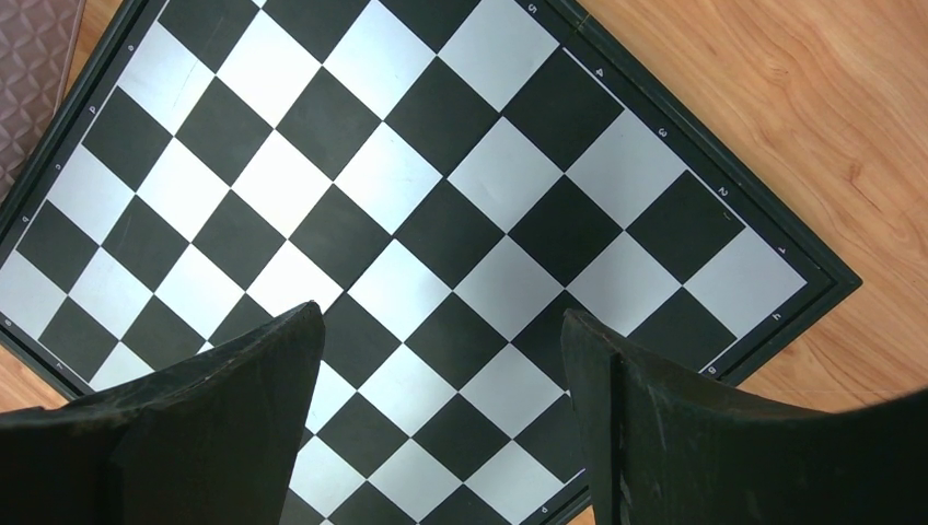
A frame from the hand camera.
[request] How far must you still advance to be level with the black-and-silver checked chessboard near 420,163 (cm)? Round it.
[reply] approx. 8 centimetres
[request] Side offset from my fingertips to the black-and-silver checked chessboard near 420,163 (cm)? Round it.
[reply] 1 centimetre to the left
